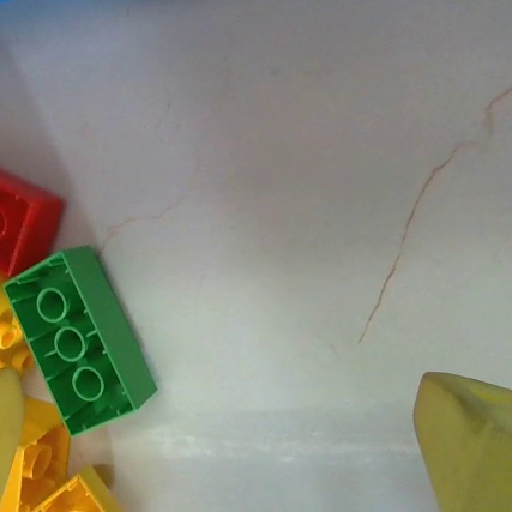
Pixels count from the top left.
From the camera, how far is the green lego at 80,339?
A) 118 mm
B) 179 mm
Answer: B)
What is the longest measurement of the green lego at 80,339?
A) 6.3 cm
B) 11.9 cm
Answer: A)
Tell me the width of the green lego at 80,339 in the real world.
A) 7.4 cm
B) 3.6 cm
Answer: B)
